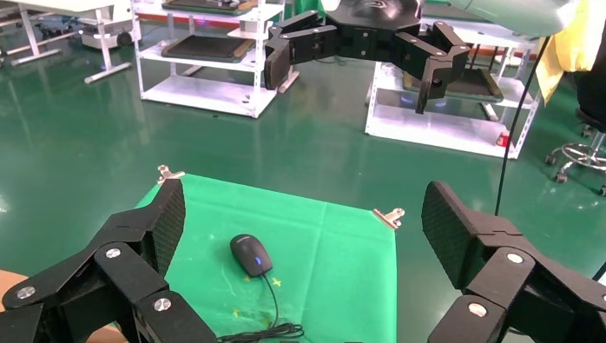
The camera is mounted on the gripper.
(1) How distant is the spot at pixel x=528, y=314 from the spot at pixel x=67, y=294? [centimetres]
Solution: ~12.2 centimeters
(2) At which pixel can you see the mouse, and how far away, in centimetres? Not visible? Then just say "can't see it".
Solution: x=251, y=255, 70.7 centimeters
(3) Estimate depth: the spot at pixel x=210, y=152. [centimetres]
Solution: ~230.8 centimeters
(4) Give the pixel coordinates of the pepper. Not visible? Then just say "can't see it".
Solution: can't see it
